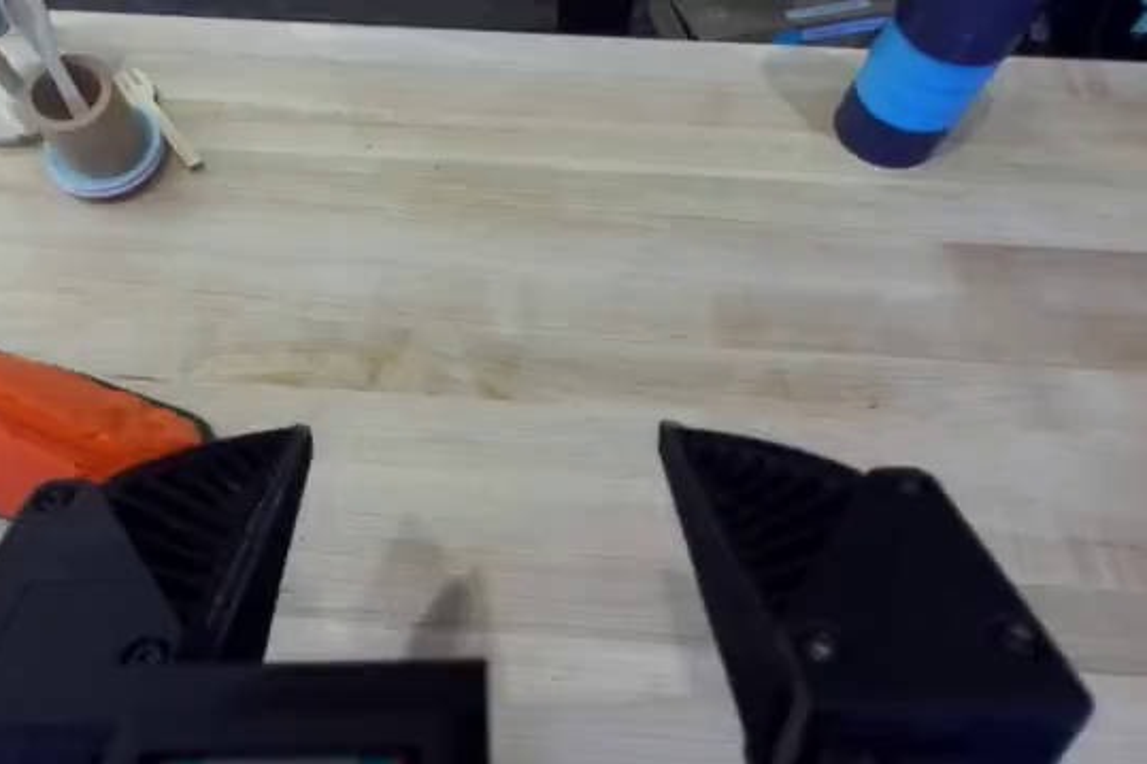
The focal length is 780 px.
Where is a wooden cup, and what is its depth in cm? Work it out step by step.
Pixel: (98, 139)
Edges: (50, 143), (123, 96)
Span in pixels = sqrt((123 - 50)^2 + (143 - 96)^2) = 87 px
Real span ≈ 5.5 cm
Distance = focal length * real span / span in pixels = 780 * 5.5 / 87 = 49.3 cm
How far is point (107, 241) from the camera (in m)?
0.531
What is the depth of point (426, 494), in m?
0.457
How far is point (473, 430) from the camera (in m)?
0.473
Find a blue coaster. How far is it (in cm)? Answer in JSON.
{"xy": [90, 188], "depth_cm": 53.3}
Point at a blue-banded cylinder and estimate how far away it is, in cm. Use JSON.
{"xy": [941, 45], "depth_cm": 46.4}
